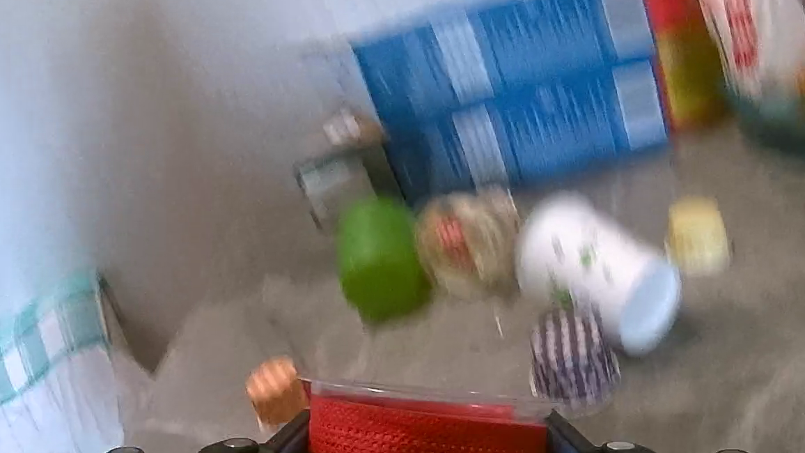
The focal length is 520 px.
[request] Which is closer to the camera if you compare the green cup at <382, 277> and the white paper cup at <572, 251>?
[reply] white paper cup
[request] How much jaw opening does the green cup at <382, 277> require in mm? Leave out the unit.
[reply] 61
